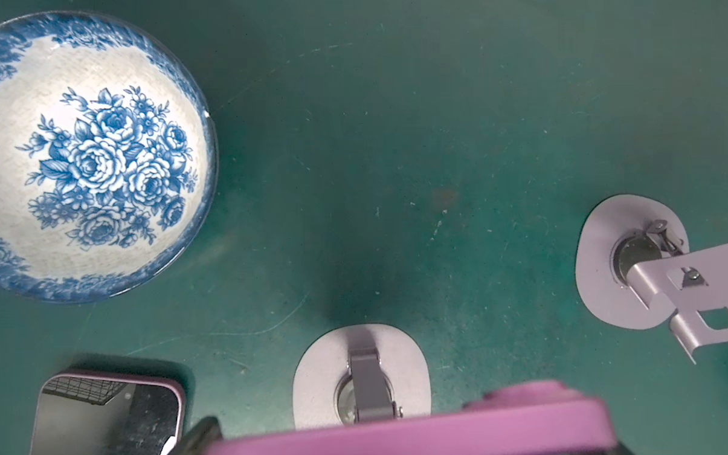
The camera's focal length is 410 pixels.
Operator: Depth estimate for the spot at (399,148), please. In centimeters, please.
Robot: It's 25.0 centimeters away.
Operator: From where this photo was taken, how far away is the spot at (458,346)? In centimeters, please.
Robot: 25.2 centimeters, roughly.
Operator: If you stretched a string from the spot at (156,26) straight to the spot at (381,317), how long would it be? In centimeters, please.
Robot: The distance is about 20.6 centimeters.
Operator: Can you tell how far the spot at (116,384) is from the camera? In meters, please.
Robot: It's roughly 0.232 meters from the lens.
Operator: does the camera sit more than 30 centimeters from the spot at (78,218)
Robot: No.
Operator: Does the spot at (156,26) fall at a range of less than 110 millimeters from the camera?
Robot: No.
